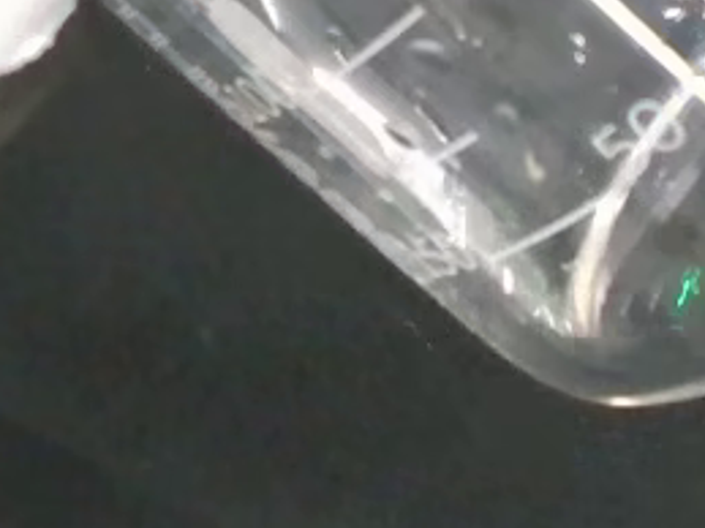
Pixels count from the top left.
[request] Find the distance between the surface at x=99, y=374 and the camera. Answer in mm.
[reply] 266 millimetres
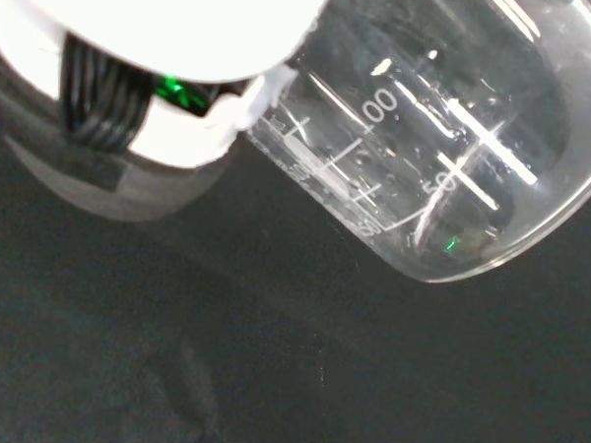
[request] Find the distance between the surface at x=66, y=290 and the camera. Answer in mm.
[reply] 253 millimetres
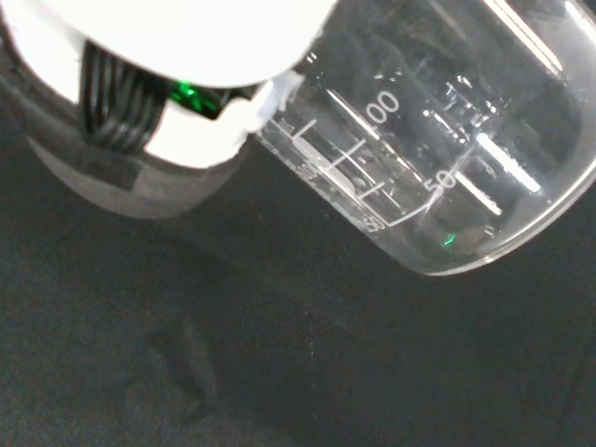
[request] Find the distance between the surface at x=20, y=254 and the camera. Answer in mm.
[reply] 245 millimetres
